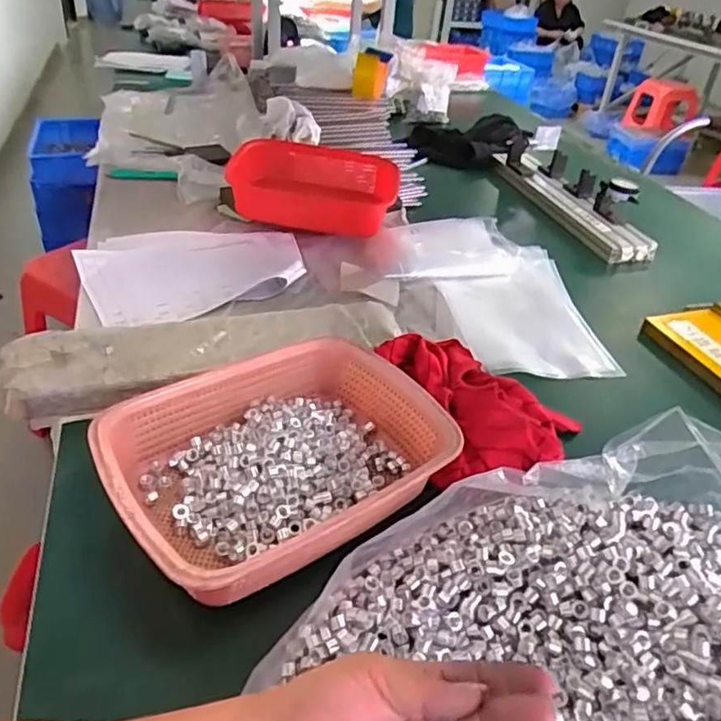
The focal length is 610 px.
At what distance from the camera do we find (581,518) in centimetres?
52.0

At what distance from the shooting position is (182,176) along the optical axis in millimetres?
1115

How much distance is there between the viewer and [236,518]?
1.695ft

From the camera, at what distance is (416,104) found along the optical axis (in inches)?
65.13

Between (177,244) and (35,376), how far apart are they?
39.2 cm

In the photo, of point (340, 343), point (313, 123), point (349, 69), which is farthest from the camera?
point (349, 69)

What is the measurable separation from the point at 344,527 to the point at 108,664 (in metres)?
0.199

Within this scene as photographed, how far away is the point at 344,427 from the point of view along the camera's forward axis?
0.629 m

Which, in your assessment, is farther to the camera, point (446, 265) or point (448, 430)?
point (446, 265)

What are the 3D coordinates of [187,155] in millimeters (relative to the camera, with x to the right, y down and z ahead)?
(-343, -409, 1189)

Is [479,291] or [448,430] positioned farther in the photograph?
[479,291]

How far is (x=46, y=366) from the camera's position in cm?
62.3

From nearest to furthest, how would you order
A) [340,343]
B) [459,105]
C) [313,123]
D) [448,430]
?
[448,430]
[340,343]
[313,123]
[459,105]

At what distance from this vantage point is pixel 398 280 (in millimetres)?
915

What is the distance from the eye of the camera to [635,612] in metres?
0.443

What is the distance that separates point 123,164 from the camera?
1.195m

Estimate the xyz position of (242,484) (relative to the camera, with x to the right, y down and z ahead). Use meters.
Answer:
(-0.103, 0.109, 0.534)

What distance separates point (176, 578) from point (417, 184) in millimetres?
973

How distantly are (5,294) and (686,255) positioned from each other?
6.672ft

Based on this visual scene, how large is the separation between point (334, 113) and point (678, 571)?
3.641 ft

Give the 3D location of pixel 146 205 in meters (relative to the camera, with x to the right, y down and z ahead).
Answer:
(-0.406, -0.295, 1.134)

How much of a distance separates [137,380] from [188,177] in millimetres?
608

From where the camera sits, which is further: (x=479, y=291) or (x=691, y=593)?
(x=479, y=291)
